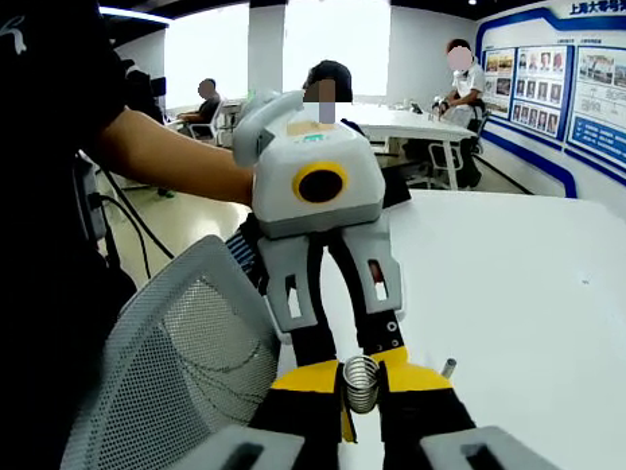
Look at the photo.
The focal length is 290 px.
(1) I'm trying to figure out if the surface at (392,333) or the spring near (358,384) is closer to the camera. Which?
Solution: The spring near (358,384)
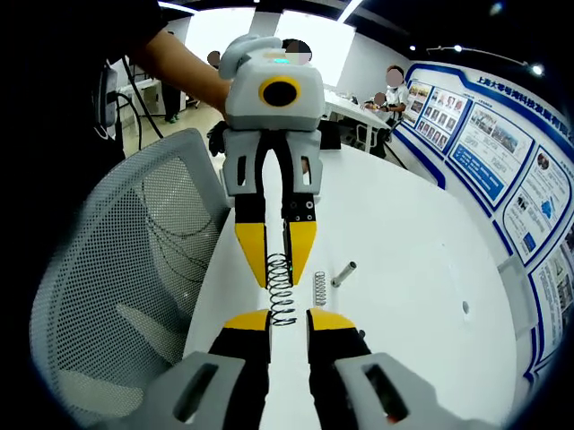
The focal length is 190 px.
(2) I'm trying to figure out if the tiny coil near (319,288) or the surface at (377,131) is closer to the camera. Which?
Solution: The tiny coil near (319,288)
